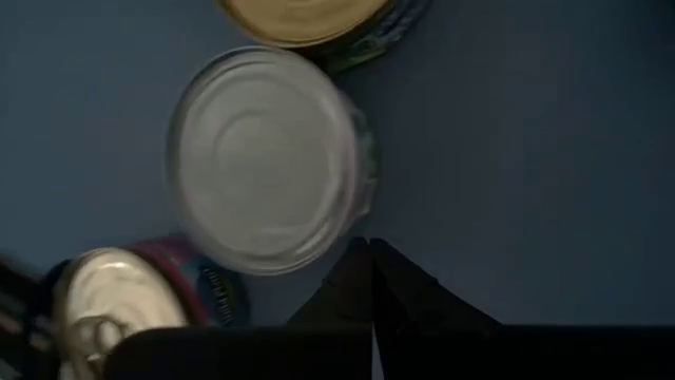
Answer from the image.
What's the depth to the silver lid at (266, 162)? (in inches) 4.8 in
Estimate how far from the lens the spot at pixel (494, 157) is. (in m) 0.137 m
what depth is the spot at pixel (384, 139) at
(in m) 0.151 m
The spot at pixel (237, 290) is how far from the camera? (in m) 0.179 m
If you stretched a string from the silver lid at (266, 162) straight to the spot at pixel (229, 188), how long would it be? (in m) 0.019 m
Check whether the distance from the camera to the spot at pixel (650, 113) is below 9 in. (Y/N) Y
